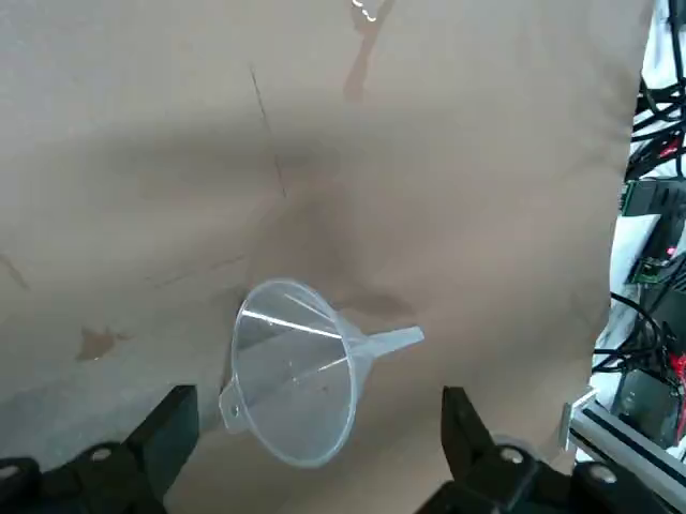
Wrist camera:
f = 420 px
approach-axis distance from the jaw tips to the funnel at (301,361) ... 9.7 cm.
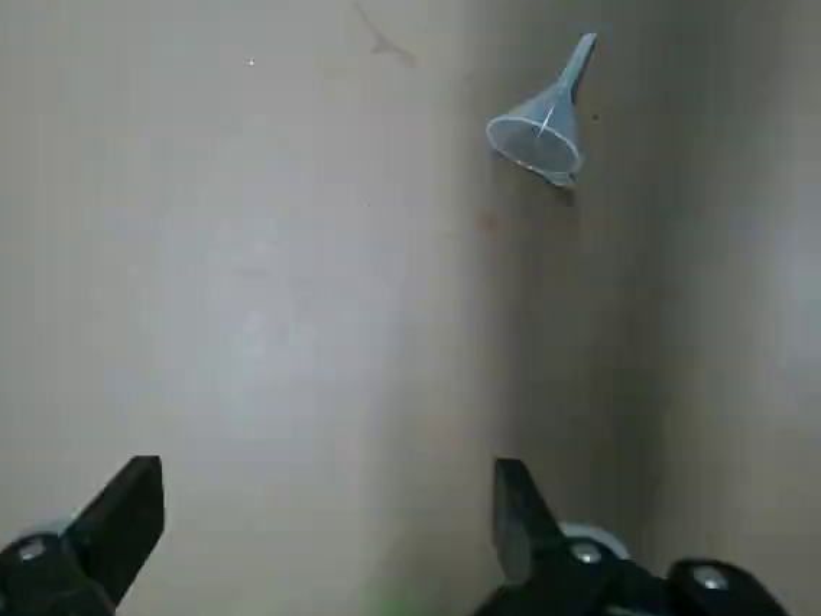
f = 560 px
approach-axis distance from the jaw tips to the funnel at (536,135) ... 39.1 cm.
